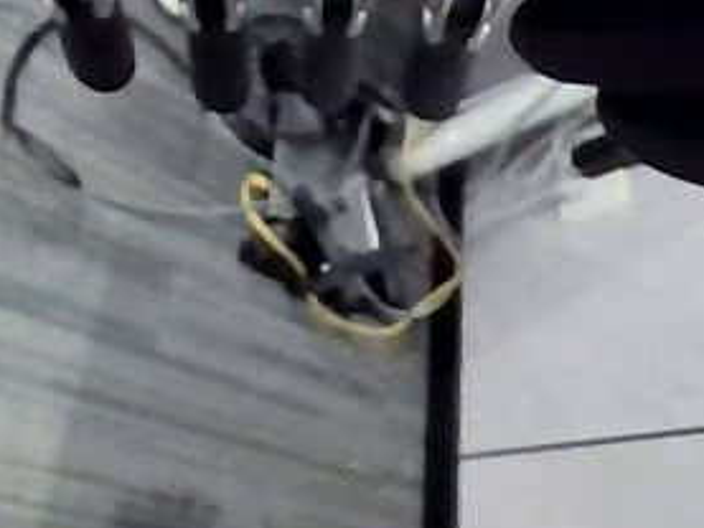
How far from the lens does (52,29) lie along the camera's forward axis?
0.789 meters

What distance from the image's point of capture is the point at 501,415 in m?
0.943

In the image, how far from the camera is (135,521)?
713 millimetres

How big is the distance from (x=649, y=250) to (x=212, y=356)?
498mm

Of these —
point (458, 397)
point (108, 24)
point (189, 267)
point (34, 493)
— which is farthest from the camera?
point (458, 397)

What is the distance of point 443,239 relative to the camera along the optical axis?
107.8 cm

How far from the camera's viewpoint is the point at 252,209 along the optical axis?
0.870 metres

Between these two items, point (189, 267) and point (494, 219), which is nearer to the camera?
point (189, 267)

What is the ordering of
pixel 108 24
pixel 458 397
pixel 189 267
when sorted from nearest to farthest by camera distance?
pixel 108 24 → pixel 189 267 → pixel 458 397

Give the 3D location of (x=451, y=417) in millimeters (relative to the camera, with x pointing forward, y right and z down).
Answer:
(1000, 126, 197)

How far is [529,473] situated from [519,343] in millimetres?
156

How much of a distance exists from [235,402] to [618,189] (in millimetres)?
516

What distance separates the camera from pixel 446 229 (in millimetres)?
1089

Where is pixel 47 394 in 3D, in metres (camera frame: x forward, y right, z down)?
(0.681, -0.276, 0.119)

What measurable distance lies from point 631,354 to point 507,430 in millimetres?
175

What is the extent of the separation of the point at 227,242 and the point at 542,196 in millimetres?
418

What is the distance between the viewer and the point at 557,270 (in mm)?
962

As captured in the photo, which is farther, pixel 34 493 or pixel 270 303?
pixel 270 303

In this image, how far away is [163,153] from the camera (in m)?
0.853

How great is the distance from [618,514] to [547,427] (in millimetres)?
122

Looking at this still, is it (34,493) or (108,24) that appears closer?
(108,24)

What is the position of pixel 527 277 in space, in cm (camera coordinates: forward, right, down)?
(99.1, 22.1, 1.8)

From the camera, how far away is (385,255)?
39.09 inches
